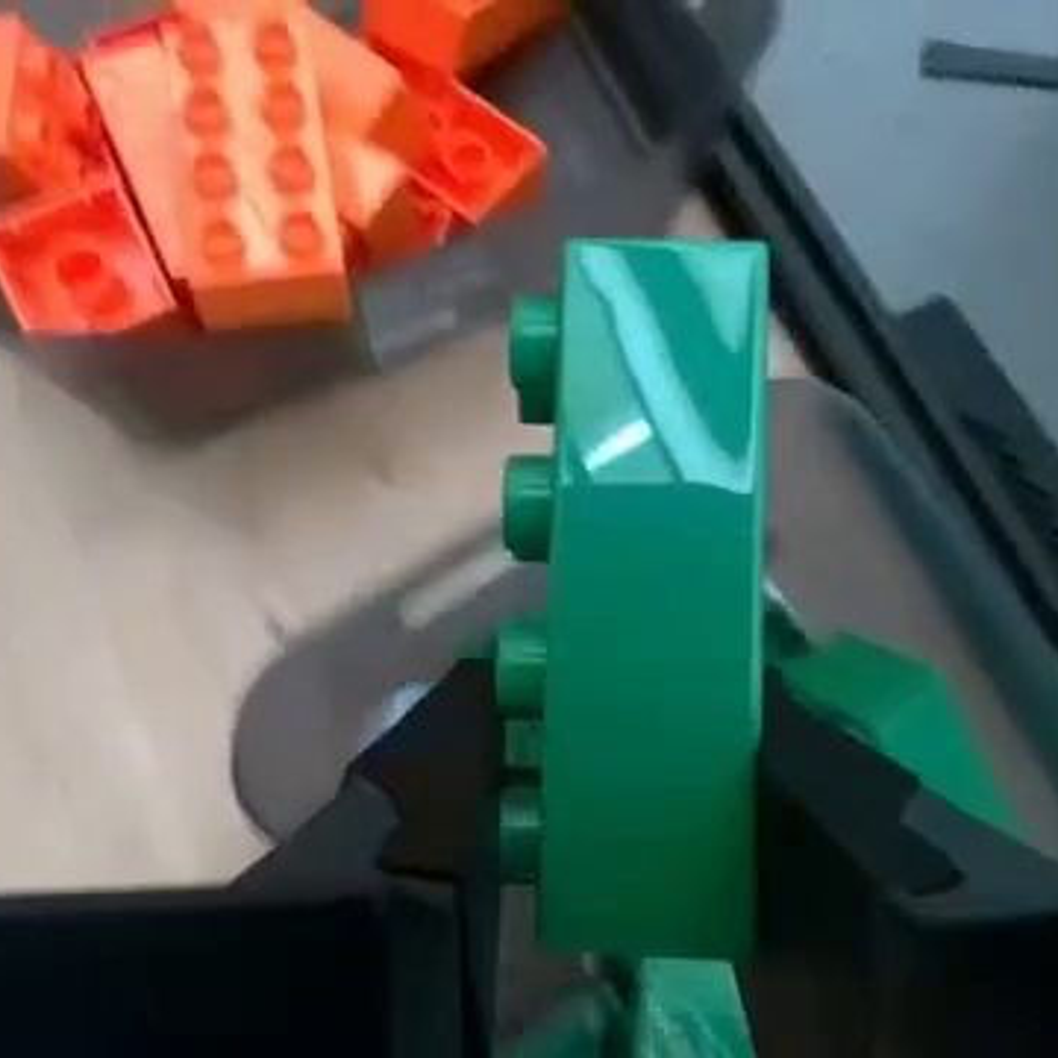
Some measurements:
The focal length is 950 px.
For a two-finger grasp, how wide is the orange brick @ [63, 245]?
~32 mm.
distance camera the green block @ [636, 509]
~83 mm.
What is the distance between the camera and the orange brick @ [63, 245]?
~207 mm.
In three-dimensional space, how far apart are the green block @ [636, 509] and the orange brick @ [63, 245]?
~178 mm.
